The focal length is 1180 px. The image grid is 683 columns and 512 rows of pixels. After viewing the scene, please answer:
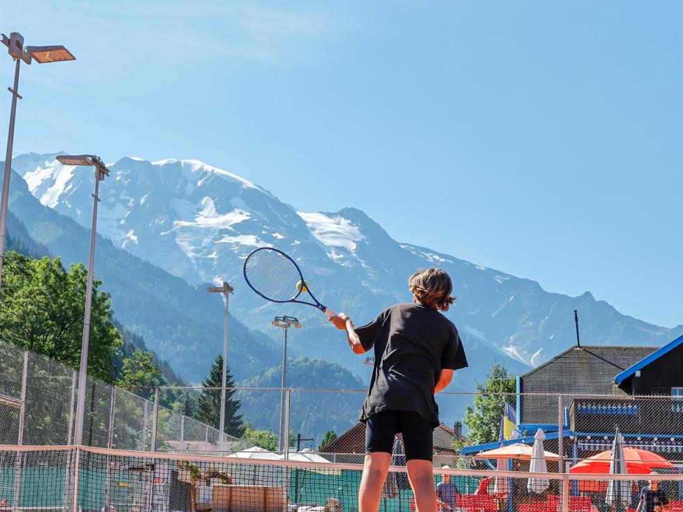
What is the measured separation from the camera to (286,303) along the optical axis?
12992mm

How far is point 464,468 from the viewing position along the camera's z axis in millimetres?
30219

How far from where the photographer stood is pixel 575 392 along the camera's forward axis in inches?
1545

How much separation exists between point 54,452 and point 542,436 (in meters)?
11.0

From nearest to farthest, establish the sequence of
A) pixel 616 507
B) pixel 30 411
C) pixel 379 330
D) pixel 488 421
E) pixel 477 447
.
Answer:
pixel 379 330
pixel 616 507
pixel 30 411
pixel 477 447
pixel 488 421

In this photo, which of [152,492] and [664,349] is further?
[664,349]

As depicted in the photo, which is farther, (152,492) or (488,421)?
(488,421)

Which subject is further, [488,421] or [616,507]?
[488,421]

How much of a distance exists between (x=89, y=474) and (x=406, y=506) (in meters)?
7.62

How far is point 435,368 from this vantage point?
6.93m

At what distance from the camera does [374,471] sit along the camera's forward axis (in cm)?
664

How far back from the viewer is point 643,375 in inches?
1444

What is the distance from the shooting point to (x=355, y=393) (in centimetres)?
2521

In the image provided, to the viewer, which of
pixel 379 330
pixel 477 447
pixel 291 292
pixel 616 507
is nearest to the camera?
pixel 379 330

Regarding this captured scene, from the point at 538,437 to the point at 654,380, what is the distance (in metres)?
16.0

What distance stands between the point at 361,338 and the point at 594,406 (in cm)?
2216

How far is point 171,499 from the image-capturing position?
67.0 feet

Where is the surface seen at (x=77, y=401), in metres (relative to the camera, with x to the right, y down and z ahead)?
(-5.32, 2.94, 24.02)

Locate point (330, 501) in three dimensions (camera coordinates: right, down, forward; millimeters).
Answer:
(-188, 4210, 20177)

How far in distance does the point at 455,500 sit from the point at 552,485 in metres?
4.05

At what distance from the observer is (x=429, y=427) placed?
6715 mm

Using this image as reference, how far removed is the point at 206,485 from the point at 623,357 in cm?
2357

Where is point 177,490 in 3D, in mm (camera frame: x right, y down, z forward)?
(-2867, 4109, 20710)
